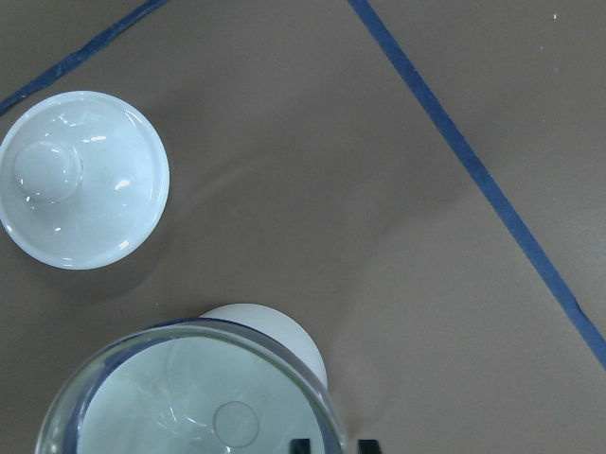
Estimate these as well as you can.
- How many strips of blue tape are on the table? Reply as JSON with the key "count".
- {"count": 2}
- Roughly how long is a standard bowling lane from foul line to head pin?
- It's 60 feet, or about 18.3 m.
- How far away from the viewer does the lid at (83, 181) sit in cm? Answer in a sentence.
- I'd say 26 centimeters.
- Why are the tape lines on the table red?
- They aren't red, the tape lines on the table are blue.
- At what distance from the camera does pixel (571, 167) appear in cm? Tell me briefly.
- Looks like 26 centimeters.
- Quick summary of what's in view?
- A brown-grey tabletop marked with blue tape, with a small white round dish or lid at the left and a larger clear-looking round lid or bowl at the bottom left, partly over another white object.
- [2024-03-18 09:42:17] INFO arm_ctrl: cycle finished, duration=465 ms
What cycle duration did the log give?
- The log gave a cycle duration of 465 ms.
